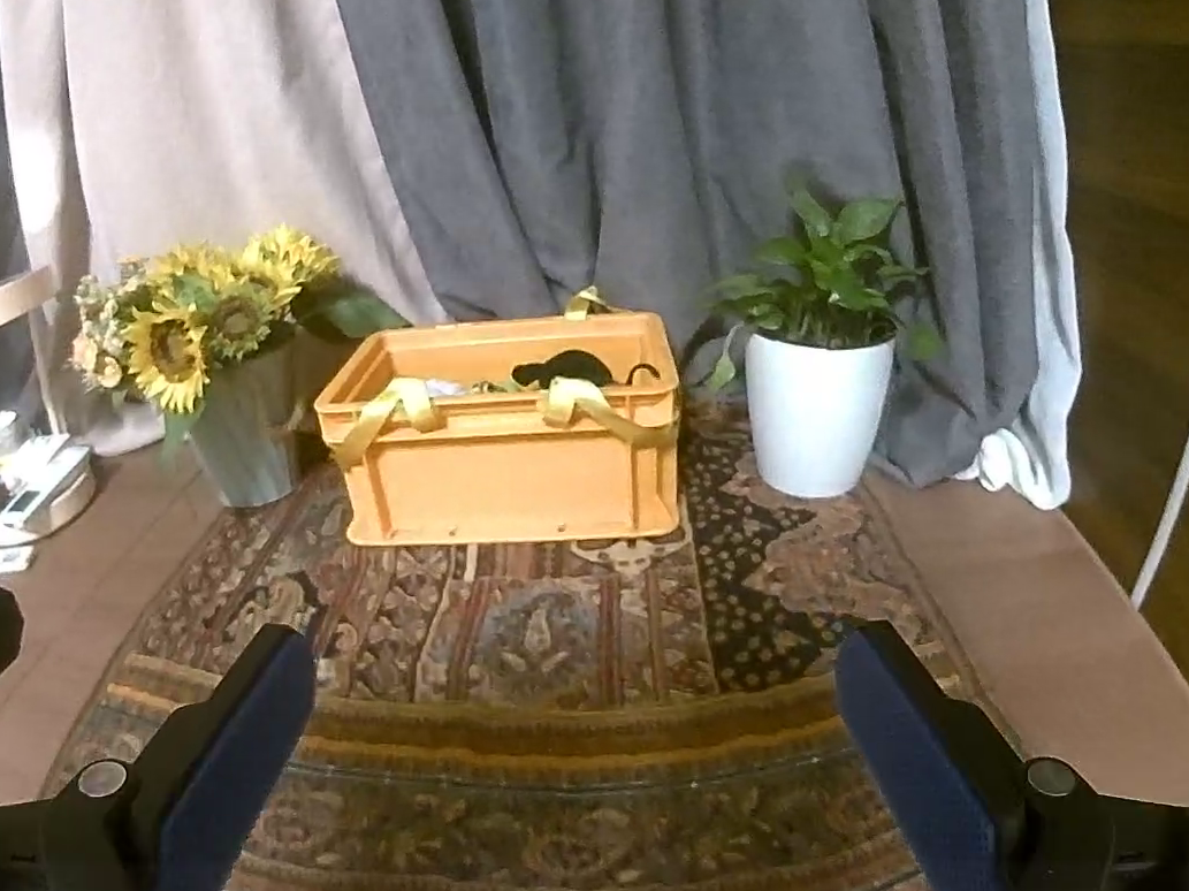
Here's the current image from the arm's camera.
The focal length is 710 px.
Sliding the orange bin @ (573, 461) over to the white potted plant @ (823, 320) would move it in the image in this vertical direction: up.
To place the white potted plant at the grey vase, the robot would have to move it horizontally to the left in the image.
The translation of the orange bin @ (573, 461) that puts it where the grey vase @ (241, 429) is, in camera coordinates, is 328 mm to the left, 25 mm up and 69 mm forward.
